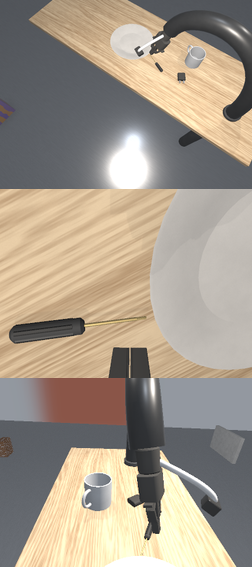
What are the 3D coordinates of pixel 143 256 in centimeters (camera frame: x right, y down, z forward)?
(1.7, -2.5, 17.4)

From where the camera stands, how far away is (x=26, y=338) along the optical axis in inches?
6.68

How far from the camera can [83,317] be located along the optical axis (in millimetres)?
190

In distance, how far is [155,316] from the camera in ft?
0.570

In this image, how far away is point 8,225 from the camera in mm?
148

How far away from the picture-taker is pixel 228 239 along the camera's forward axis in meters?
0.176

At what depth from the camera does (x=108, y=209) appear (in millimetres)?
154

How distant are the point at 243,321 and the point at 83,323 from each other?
18.8 centimetres

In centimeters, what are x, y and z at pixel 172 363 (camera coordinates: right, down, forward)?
(6.0, 10.2, 23.7)

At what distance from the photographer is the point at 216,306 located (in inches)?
8.08

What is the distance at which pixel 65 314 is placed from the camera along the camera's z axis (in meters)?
0.185

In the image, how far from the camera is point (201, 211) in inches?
6.03

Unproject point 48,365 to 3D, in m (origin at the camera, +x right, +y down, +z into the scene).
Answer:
(-0.084, 0.089, 0.207)
